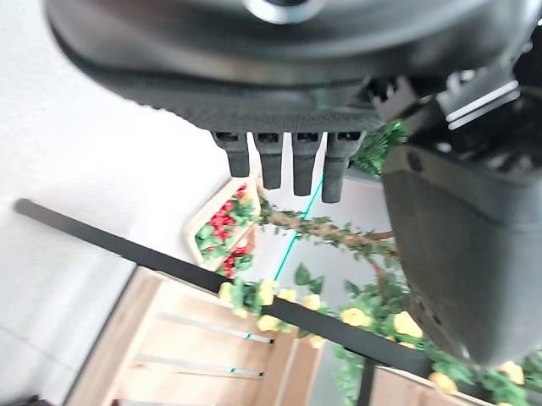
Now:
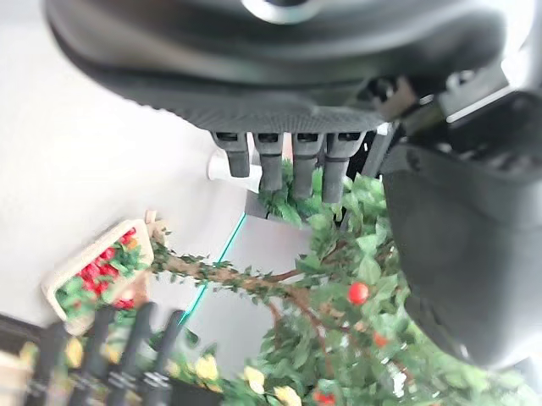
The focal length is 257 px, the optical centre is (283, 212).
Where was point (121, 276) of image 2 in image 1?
[238, 226]
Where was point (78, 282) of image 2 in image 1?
[209, 229]
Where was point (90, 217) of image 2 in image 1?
[216, 171]
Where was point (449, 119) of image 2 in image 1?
on the gripper
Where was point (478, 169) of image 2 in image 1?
on the gripper
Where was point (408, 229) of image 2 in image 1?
on the gripper
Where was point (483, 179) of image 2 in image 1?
on the gripper
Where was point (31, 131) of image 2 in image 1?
hidden
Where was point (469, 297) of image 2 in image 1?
on the gripper
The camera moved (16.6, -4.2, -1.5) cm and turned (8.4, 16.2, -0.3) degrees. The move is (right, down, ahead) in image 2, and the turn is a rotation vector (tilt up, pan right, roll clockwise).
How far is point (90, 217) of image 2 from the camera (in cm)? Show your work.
In image 1: (216, 171)
Lens distortion: small
Corrected for the turn = (216, 171) rotated by (-8.4, -16.2, 0.3) degrees = (131, 206)
Shift in x = 131 − 90 = 41 px
Pixels from centre = 131 − 283 = -152 px
Depth = (focal length × move right − pixels from centre × move ahead) / shift = (257 × 16.6 − (-152) × (-1.5)) / 41 = (4266.2 − 228) / 41 = 4038.2 / 41 = 98.5 cm
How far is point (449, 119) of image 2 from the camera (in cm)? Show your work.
In image 1: it moves with the camera, so can't triangulate
Depth by eye ≈ 6.5 cm
